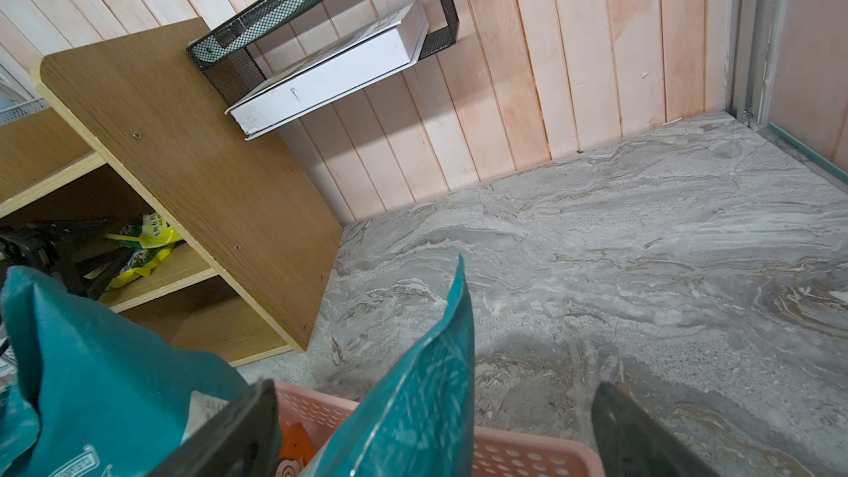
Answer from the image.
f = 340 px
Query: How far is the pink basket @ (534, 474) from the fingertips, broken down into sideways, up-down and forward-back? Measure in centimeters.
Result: right by 7.2, down by 18.0, forward by 7.5
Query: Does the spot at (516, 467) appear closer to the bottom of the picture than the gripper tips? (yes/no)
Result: yes
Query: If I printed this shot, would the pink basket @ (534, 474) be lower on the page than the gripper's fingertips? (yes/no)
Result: yes
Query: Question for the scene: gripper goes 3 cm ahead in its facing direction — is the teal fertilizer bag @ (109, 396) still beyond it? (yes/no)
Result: yes
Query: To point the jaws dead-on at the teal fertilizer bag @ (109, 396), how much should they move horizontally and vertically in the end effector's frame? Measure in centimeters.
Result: left by 17.2, down by 7.5
